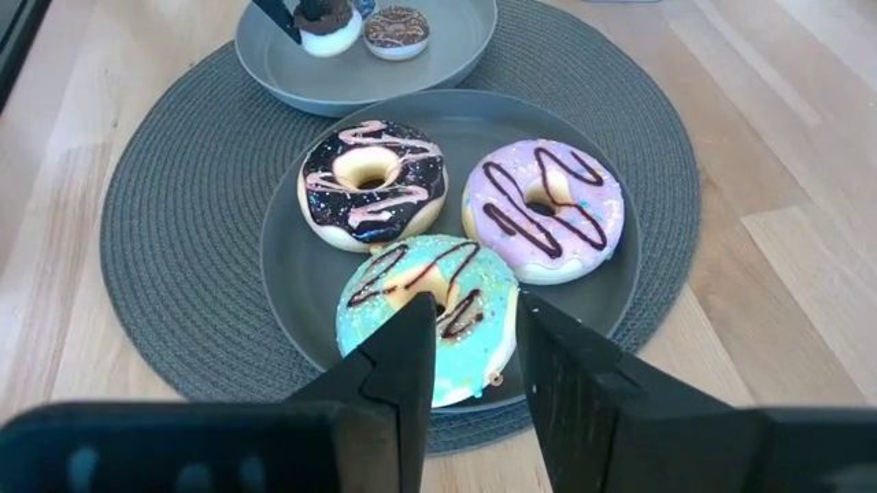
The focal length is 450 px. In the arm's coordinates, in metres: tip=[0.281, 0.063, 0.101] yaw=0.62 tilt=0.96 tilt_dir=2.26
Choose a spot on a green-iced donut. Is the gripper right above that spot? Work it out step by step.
Green-iced donut: pixel (466, 351)
Going straight down, the gripper lands at: (481, 410)
Gap right in the image ≈ -0.006 m
Gap up in the image ≈ 0.018 m
Image right, in the arm's axes = (cos(yaw), sin(yaw)) = (cos(0.62), sin(0.62)) = (0.814, 0.581)
Image up, in the arm's axes = (-sin(yaw), cos(yaw)) = (-0.581, 0.814)
Move = gap right * image right + gap up * image up = -0.006 * (0.814, 0.581) + 0.018 * (-0.581, 0.814) = (-0.015, 0.011) m
Goal = tip + move = (0.281, 0.063) + (-0.015, 0.011) = (0.266, 0.074) m
Distance to move = sqrt((-0.015)^2 + 0.011^2) = 0.019 m
Lined up (within 0.02 m)? 0.019 < 0.02, so yes
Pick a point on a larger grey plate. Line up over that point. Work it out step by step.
Larger grey plate: pixel (624, 275)
Going straight down, the gripper lands at: (481, 410)
Gap right in the image ≈ 0.071 m
Gap up in the image ≈ 0.063 m
Image right, in the arm's axes = (cos(yaw), sin(yaw)) = (cos(0.62), sin(0.62)) = (0.814, 0.581)
Image up, in the arm's axes = (-sin(yaw), cos(yaw)) = (-0.581, 0.814)
Move = gap right * image right + gap up * image up = 0.071 * (0.814, 0.581) + 0.063 * (-0.581, 0.814) = (0.021, 0.093) m
Goal = tip + move = (0.281, 0.063) + (0.021, 0.093) = (0.302, 0.156) m
Distance to move = sqrt(0.021^2 + 0.093^2) = 0.095 m
Lined up to begin with (within 0.02 m)? 0.095 >= 0.02, so no
